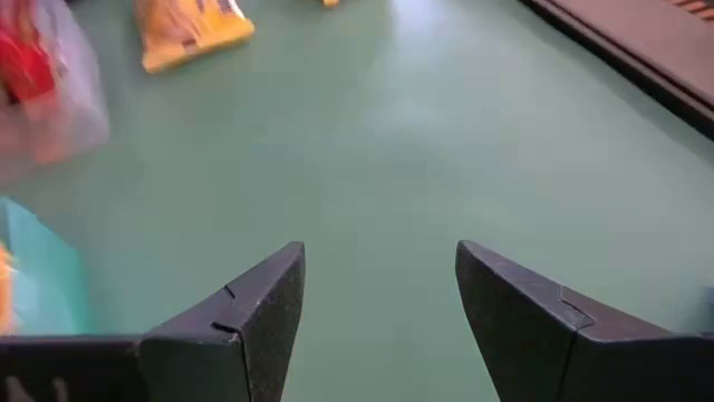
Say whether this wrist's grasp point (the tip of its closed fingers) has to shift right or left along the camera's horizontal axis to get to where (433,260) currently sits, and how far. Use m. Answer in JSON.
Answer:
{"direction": "right", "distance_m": 0.045}

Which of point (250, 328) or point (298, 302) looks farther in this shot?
point (298, 302)

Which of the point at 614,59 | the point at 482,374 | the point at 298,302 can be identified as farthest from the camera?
the point at 614,59

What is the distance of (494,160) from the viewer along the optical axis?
30.1cm

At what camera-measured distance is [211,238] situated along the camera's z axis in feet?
0.970

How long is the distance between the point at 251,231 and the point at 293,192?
4.8 cm

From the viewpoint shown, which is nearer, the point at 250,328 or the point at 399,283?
the point at 250,328

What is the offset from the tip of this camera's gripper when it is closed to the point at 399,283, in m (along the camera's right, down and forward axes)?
(0.020, 0.039, 0.150)

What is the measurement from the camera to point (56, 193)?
13.29 inches

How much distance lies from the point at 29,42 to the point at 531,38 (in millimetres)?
466

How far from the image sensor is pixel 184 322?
61 millimetres

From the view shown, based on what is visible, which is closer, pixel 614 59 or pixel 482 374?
pixel 482 374

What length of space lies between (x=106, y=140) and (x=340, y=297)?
0.978 feet

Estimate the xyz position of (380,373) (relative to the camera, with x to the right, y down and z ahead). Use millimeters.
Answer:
(16, 109, 231)

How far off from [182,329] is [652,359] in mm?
67

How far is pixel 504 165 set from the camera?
0.977 ft

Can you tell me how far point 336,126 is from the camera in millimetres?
340

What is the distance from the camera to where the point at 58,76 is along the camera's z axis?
12.37 inches

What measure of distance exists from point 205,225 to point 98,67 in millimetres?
287

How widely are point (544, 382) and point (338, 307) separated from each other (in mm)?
199

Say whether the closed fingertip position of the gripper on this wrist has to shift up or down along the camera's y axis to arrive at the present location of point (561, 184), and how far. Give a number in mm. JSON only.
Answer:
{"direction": "up", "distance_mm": 32}

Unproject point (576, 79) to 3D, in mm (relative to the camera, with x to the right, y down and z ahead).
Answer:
(206, -115, 336)

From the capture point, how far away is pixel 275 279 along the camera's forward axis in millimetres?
78

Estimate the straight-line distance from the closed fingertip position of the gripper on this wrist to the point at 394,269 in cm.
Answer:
15.9

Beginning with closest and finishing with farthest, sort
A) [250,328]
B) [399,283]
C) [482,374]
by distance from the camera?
[250,328] < [482,374] < [399,283]

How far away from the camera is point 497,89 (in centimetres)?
34.0

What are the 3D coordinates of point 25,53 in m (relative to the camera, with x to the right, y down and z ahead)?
(-0.279, -0.126, 0.302)
